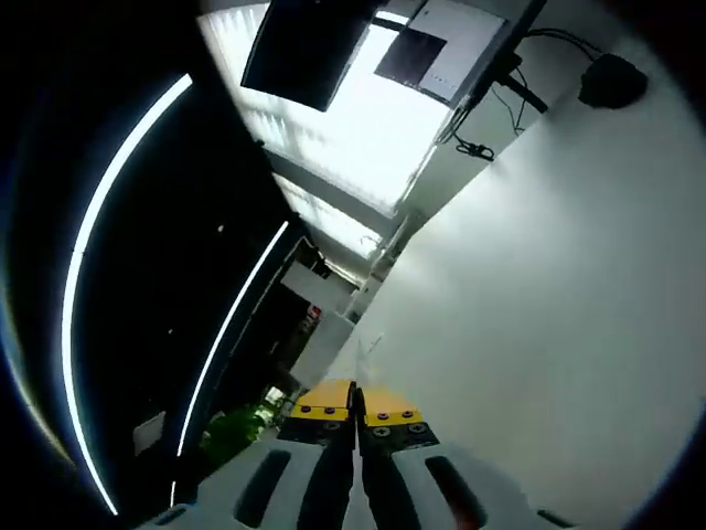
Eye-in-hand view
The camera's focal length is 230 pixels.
Comparing point x=544, y=181 and point x=298, y=269, the more distant object is point x=298, y=269.
The vector from point x=448, y=166 to point x=408, y=216 has a length of 61 centimetres.
The image puts point x=408, y=216 at a depth of 171 centimetres.
The range from the camera to point x=255, y=294 is 449 centimetres.
distance from point x=306, y=151 to point x=544, y=181 is roughly 214 centimetres
The direct distance between point x=255, y=294 and point x=298, y=269 works out to 136 centimetres.
